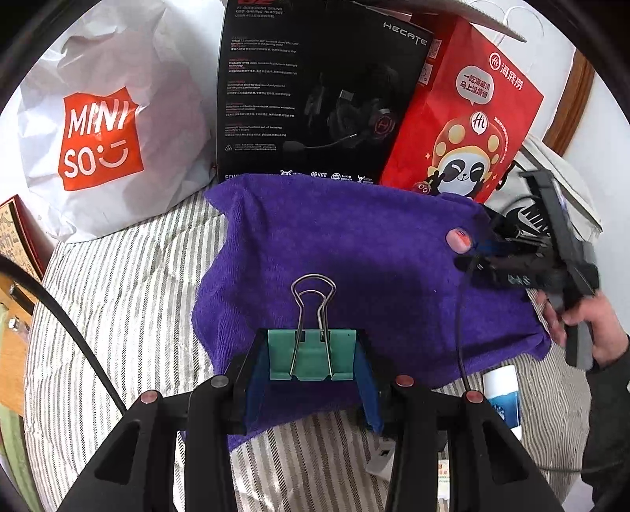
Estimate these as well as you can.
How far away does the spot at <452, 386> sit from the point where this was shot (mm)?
171mm.
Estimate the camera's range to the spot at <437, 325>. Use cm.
20.0cm.
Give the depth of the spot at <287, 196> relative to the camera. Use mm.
234mm.
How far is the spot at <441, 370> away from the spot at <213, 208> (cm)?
27.6cm.
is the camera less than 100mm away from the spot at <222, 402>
Yes.
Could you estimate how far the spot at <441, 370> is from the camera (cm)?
17.5cm.
